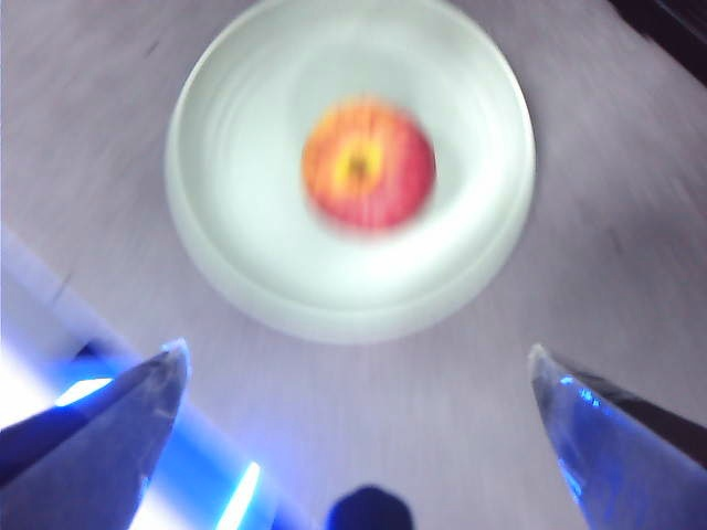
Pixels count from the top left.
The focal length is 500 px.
Edge to edge, the apple near (367, 154) spans 0.06 m.
The camera is separated from the apple near (367, 154) by 0.23 m.
